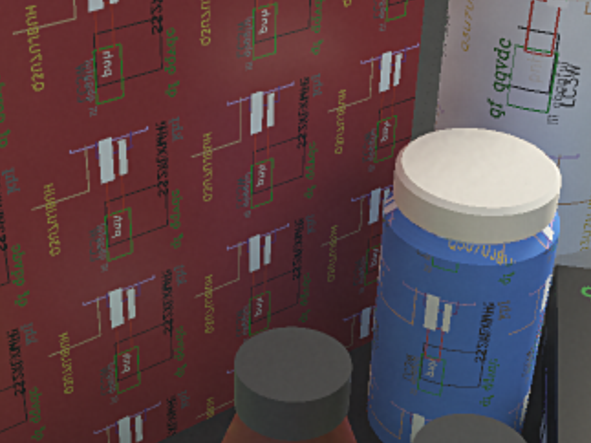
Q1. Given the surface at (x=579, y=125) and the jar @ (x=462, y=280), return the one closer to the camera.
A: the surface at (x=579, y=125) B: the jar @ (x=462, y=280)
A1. B

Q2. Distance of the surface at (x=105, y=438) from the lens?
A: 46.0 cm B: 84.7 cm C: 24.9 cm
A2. A

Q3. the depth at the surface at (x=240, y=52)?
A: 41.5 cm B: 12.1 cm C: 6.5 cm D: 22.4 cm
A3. A

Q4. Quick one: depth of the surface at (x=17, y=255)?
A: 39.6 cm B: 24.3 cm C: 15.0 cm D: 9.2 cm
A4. A

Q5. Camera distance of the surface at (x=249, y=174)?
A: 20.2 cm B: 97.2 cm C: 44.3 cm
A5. C

